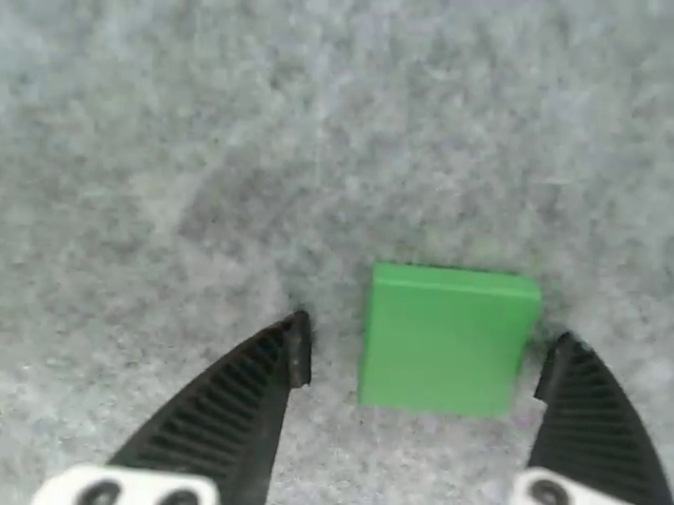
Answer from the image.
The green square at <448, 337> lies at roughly 4.2 inches from the camera.
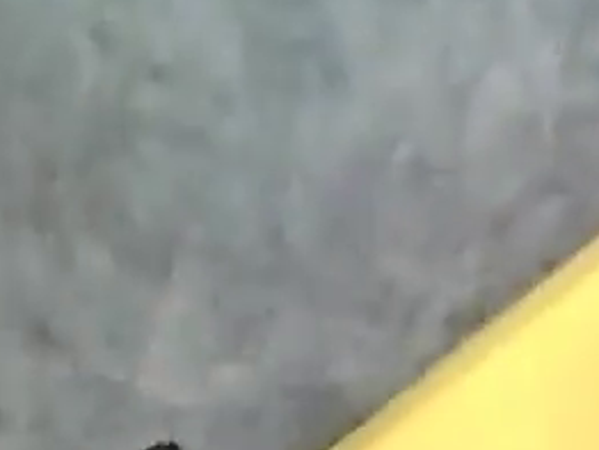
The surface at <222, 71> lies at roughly 4.7 inches from the camera.
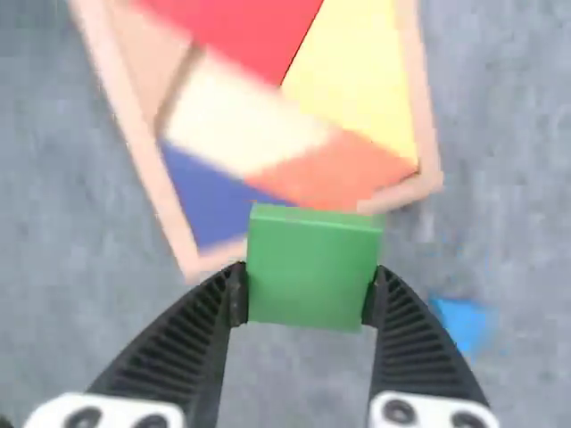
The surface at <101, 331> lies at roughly 7.3 inches from the camera.
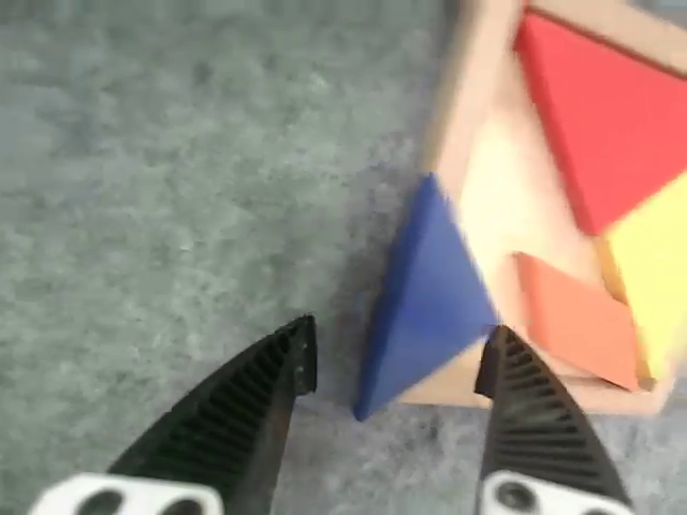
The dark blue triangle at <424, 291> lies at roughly 5.4 inches from the camera.
